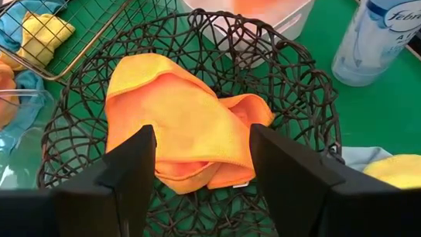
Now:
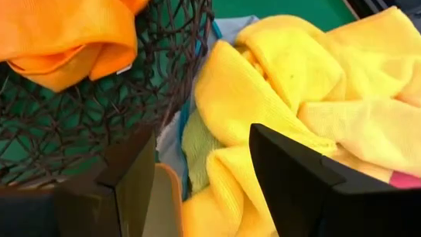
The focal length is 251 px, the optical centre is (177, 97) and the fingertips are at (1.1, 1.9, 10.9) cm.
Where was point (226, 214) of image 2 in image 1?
out of view
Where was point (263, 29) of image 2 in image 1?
[398, 173]
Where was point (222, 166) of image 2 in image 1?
out of view
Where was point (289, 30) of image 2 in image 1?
out of view
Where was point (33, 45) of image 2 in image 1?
[171, 154]
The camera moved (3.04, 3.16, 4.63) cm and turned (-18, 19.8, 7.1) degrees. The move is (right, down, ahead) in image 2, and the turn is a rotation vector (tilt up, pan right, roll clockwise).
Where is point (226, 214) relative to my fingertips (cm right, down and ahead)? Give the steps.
In image 1: out of view, so can't triangulate
Estimated depth ≈ 18.6 cm
Right of the camera = (x − centre x) × depth / focal length = (226 − 177) × 18.6 / 251 = 3.6 cm
Down from the camera = (y − centre y) × depth / focal length = (214 − 97) × 18.6 / 251 = 8.7 cm
From the fingertips = (right, down, depth) − fingertips = (3.6, 8.7, 18.6) − (1.1, 1.9, 10.9) = (2.5, 6.8, 7.7) cm
Between the fingers? no
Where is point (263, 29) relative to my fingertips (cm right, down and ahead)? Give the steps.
In image 1: (398, 173)
Lens distortion: small
Without the rotation = (398, 173) rotated by (18, -19.8, -7.1) degrees = (274, 68)
Shift in y = 68 − 29 = 39 px
Pixels from centre = 68 − 97 = -29 px
Depth = (focal length × move down − pixels from centre × move ahead) / shift = (251 × 3.16 − (-29) × 4.63) / 39 = (793.16 − (-134.27)) / 39 = 927.43 / 39 = 23.8 cm
Right of the camera = (x − centre x) × depth / focal length = (263 − 177) × 23.8 / 251 = 8.2 cm
Down from the camera = (y − centre y) × depth / focal length = (29 − 97) × 23.8 / 251 = -6.4 cm
From the fingertips = (right, down, depth) − fingertips = (8.2, -6.4, 23.8) − (1.1, 1.9, 10.9) = (7.1, -8.3, 12.9) cm
Between the fingers? no
